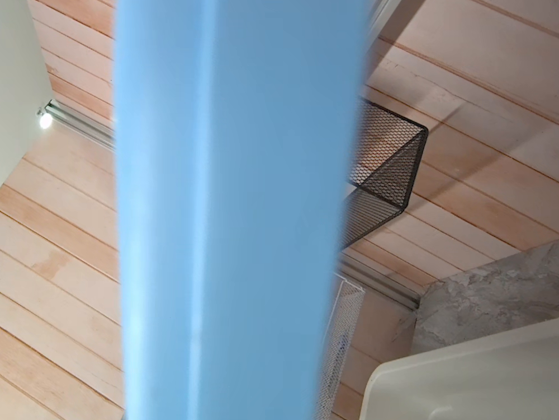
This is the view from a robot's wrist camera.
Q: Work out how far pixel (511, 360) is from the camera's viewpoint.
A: 37.7 centimeters
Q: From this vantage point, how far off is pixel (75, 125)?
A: 81.9 centimeters
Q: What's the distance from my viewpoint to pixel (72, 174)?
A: 80.5 centimeters
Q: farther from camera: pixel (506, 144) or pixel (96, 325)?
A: pixel (96, 325)
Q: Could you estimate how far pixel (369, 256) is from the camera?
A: 88.2 centimeters
